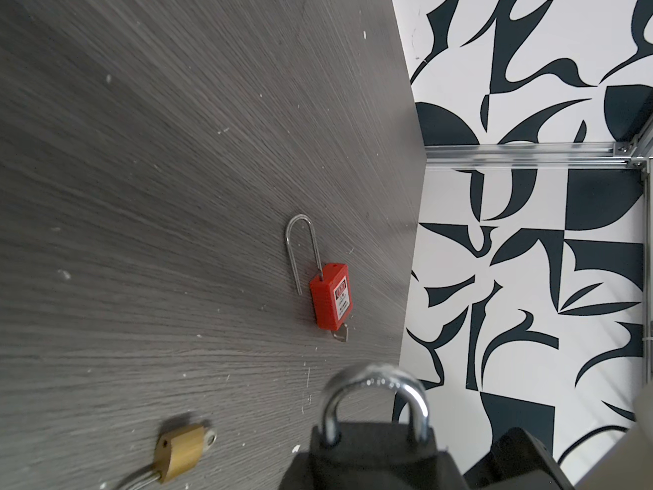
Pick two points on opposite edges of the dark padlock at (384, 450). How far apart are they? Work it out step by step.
Physical span ≈ 3.1 cm
Edges: (311, 440), (434, 457)
Span in pixels = √((434 − 311)² + (457 − 440)²) = 124 px
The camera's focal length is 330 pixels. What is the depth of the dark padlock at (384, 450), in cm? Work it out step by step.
Distance = focal length × physical span ÷ span in pixels = 330 × 3.1 ÷ 124 = 8.2 cm
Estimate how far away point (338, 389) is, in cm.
8.4
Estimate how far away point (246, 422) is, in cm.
22.5
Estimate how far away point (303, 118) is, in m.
0.257
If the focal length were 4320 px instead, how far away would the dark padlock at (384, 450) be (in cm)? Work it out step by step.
Distance = focal length × physical span ÷ span in pixels = 4320 × 3.1 ÷ 124 = 108.0 cm
